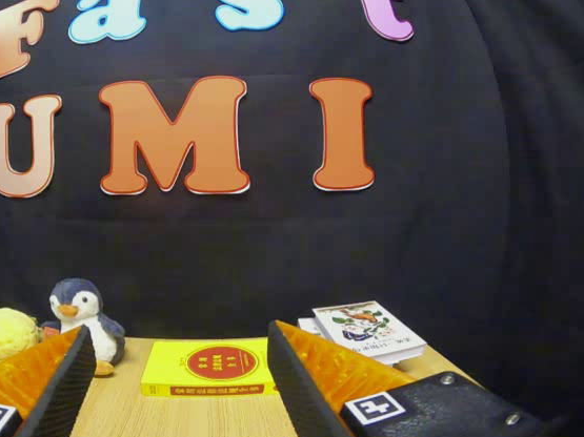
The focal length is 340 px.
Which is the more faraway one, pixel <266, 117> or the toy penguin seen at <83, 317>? Pixel <266, 117>.
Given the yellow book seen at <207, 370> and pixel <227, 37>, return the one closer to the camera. The yellow book seen at <207, 370>.
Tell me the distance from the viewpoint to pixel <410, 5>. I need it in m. 0.805m.
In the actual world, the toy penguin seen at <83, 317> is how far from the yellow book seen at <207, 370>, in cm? 26.2cm.
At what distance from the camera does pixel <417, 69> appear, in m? 0.831m.
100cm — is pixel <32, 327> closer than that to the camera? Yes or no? Yes.
